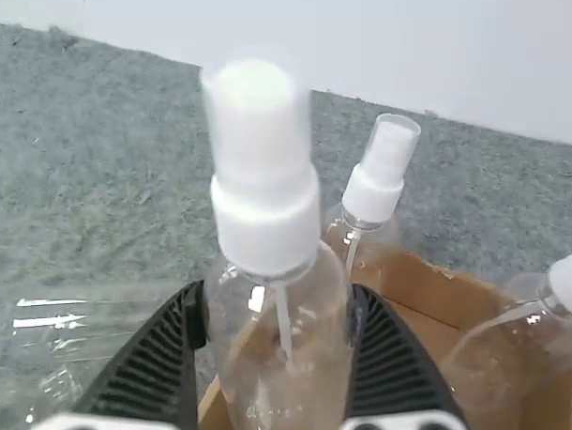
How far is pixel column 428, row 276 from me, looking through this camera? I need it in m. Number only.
0.25

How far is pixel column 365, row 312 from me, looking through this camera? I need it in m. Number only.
0.11

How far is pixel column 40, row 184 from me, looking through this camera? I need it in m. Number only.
0.34

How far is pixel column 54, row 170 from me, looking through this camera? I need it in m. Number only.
0.35

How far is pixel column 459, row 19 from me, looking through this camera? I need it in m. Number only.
0.33

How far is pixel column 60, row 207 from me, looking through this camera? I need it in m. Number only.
0.32

